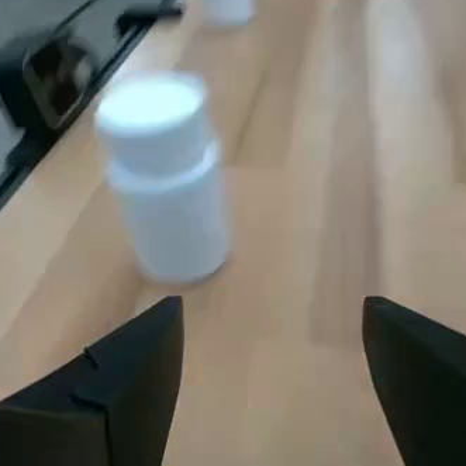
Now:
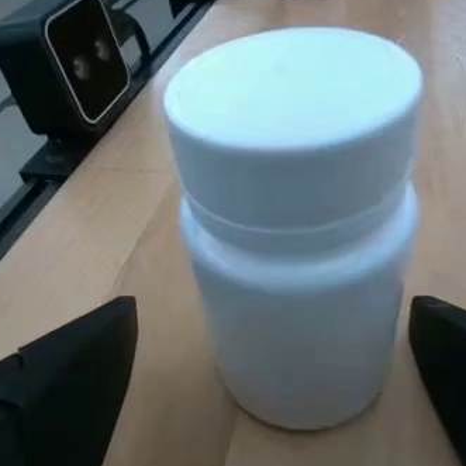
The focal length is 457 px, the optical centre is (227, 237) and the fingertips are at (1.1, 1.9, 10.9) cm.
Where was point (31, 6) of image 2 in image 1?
[16, 44]
